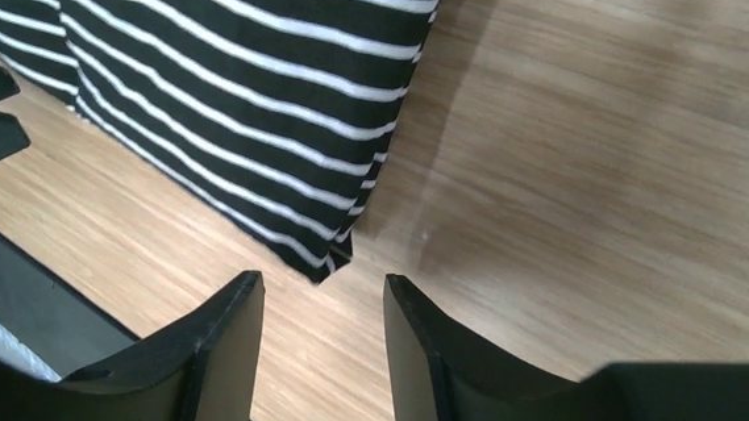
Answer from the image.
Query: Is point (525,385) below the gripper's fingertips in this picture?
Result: Yes.
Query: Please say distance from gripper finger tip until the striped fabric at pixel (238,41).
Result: 69 mm.
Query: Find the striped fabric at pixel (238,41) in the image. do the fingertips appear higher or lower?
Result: Lower.
